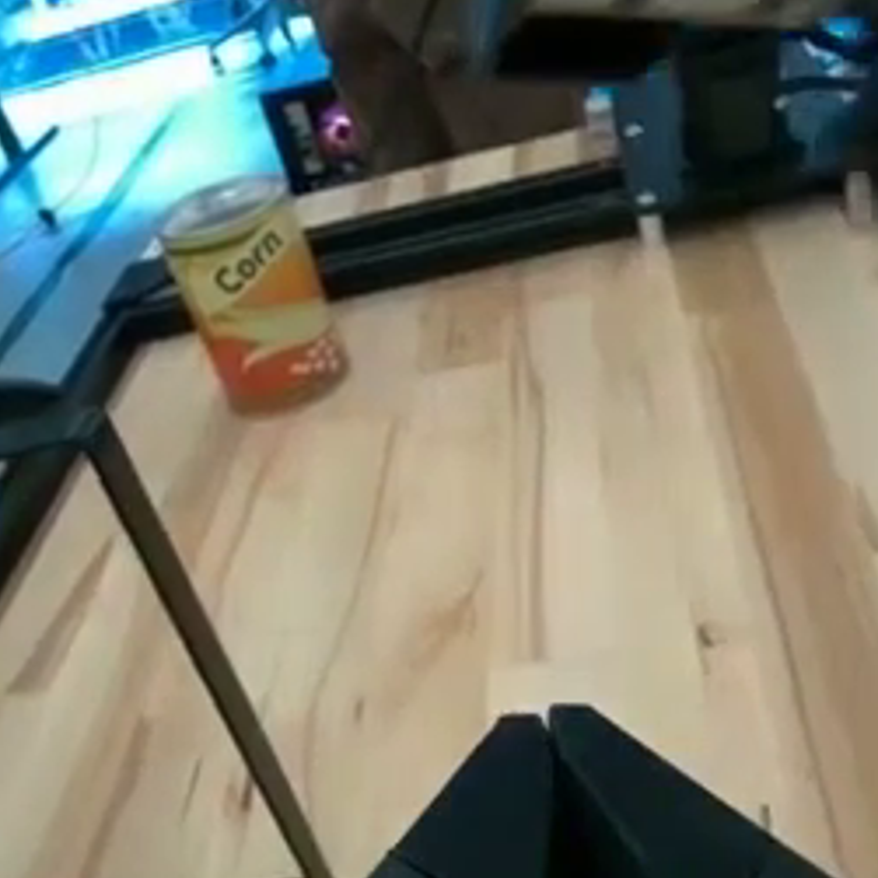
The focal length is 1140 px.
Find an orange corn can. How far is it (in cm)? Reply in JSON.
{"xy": [239, 257], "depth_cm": 52.5}
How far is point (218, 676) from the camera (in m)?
0.23
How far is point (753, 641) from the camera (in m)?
0.37
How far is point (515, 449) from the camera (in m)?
0.49
